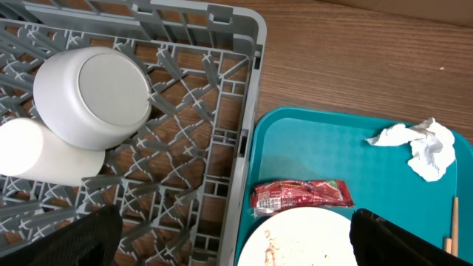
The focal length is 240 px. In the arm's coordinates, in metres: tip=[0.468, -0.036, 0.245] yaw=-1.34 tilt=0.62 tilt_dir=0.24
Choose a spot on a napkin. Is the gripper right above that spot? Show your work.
Napkin: at (431, 139)
Spot straight below the gripper: (236, 190)
Offset right in the image ≈ 0.261 m
Offset up in the image ≈ 0.063 m
Image right, in the arm's axes = (cos(yaw), sin(yaw)) = (cos(-1.34), sin(-1.34)) = (0.229, -0.973)
Image up, in the arm's axes = (-sin(yaw), cos(yaw)) = (0.973, 0.229)
Move = offset right × image right + offset up × image up = 0.261 × (0.229, -0.973) + 0.063 × (0.973, 0.229) = (0.121, -0.240) m
Goal = tip + move = (0.468, -0.036) + (0.121, -0.240) = (0.589, -0.276) m
Length of the move = √(0.121² + (-0.240)²) = 0.269 m
Lined up (within 0.02 m)? 0.269 ≥ 0.02, so no
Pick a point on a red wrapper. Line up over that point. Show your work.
Red wrapper: at (278, 196)
Spot straight below the gripper: (236, 190)
Offset right in the image ≈ 0.055 m
Offset up in the image ≈ -0.013 m
Image right, in the arm's axes = (cos(yaw), sin(yaw)) = (cos(-1.34), sin(-1.34)) = (0.229, -0.973)
Image up, in the arm's axes = (-sin(yaw), cos(yaw)) = (0.973, 0.229)
Move = offset right × image right + offset up × image up = 0.055 × (0.229, -0.973) + (-0.013) × (0.973, 0.229) = (0.000, -0.056) m
Goal = tip + move = (0.468, -0.036) + (0.000, -0.056) = (0.468, -0.092) m
Length of the move = √(0.000² + (-0.056)²) = 0.056 m
Lined up to begin with (within 0.02 m)? 0.056 ≥ 0.02, so no
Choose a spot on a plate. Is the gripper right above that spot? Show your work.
Plate: at (301, 237)
Spot straight below the gripper: (236, 190)
Offset right in the image ≈ 0.085 m
Offset up in the image ≈ -0.066 m
Image right, in the arm's axes = (cos(yaw), sin(yaw)) = (cos(-1.34), sin(-1.34)) = (0.229, -0.973)
Image up, in the arm's axes = (-sin(yaw), cos(yaw)) = (0.973, 0.229)
Move = offset right × image right + offset up × image up = 0.085 × (0.229, -0.973) + (-0.066) × (0.973, 0.229) = (-0.045, -0.098) m
Goal = tip + move = (0.468, -0.036) + (-0.045, -0.098) = (0.423, -0.134) m
Length of the move = √((-0.045)² + (-0.098)²) = 0.108 m
Lined up (within 0.02 m)? 0.108 ≥ 0.02, so no
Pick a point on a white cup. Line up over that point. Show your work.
White cup: at (91, 88)
Spot straight below the gripper: (236, 190)
Offset right in the image ≈ -0.144 m
Offset up in the image ≈ 0.099 m
Image right, in the arm's axes = (cos(yaw), sin(yaw)) = (cos(-1.34), sin(-1.34)) = (0.229, -0.973)
Image up, in the arm's axes = (-sin(yaw), cos(yaw)) = (0.973, 0.229)
Move = offset right × image right + offset up × image up = -0.144 × (0.229, -0.973) + 0.099 × (0.973, 0.229) = (0.063, 0.163) m
Goal = tip + move = (0.468, -0.036) + (0.063, 0.163) = (0.531, 0.127) m
Length of the move = √(0.063² + 0.163²) = 0.175 m
Lined up to begin with (within 0.02 m)? 0.175 ≥ 0.02, so no
